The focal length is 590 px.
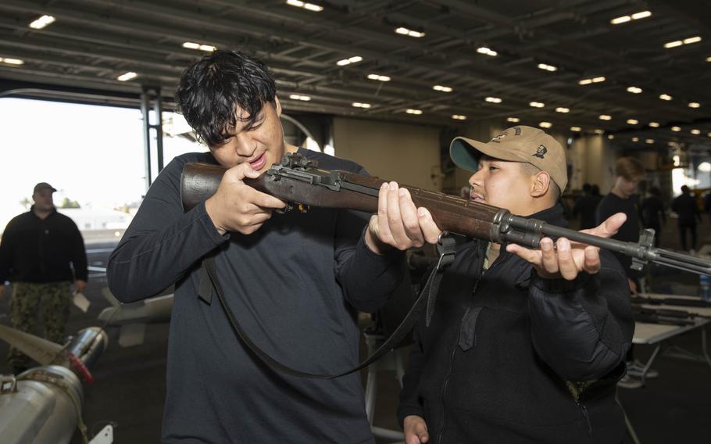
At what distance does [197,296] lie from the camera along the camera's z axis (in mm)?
1624

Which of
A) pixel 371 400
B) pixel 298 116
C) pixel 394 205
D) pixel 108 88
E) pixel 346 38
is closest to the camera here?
pixel 394 205

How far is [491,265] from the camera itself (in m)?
2.13

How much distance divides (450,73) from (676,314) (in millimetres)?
13292

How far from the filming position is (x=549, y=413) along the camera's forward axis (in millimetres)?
1875

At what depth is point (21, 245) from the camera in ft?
22.5

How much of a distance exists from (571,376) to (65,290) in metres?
6.85

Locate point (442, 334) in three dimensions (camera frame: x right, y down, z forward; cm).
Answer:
(32, 41, 217)

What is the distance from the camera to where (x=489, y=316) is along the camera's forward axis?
2.02 metres

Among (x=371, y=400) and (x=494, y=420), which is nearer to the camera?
(x=494, y=420)

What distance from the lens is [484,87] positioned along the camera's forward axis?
19.0 metres

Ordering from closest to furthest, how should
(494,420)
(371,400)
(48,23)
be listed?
(494,420) < (371,400) < (48,23)

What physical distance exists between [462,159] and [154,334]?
750cm

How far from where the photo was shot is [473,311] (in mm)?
2045

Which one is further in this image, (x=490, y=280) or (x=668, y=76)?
(x=668, y=76)

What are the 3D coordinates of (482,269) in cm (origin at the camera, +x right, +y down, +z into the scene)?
(46, 17, 214)

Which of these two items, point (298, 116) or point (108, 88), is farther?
point (298, 116)

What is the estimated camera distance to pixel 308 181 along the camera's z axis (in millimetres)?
1658

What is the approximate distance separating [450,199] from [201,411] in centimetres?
85

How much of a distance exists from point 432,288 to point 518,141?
768 mm

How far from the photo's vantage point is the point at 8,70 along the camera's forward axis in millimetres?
14461

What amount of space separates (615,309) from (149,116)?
1596 centimetres

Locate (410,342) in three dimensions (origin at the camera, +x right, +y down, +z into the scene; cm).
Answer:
(38, 83, 408)
